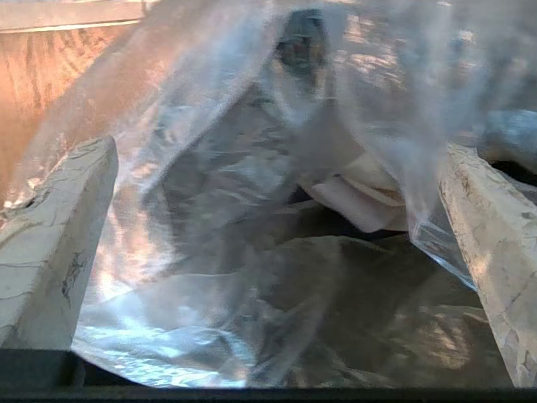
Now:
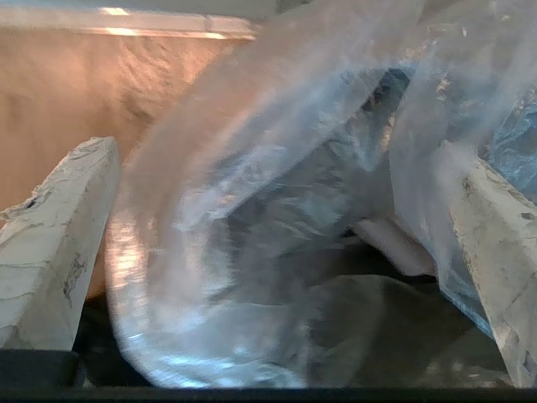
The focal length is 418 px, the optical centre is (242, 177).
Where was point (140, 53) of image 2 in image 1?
[80, 48]
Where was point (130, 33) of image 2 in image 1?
[66, 28]
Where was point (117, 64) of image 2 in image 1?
[57, 62]
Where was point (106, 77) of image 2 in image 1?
[47, 77]
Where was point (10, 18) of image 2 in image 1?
out of view
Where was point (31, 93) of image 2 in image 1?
out of view
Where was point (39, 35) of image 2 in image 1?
out of view
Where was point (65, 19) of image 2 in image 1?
out of view
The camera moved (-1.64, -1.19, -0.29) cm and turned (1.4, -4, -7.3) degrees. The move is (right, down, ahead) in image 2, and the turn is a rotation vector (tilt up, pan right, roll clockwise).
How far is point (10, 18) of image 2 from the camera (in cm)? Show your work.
Same point in image 1: out of view, so can't triangulate
Estimated depth ≈ 78.7 cm
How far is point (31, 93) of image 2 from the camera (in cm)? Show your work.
Same point in image 1: out of view, so can't triangulate
Estimated depth ≈ 80.7 cm
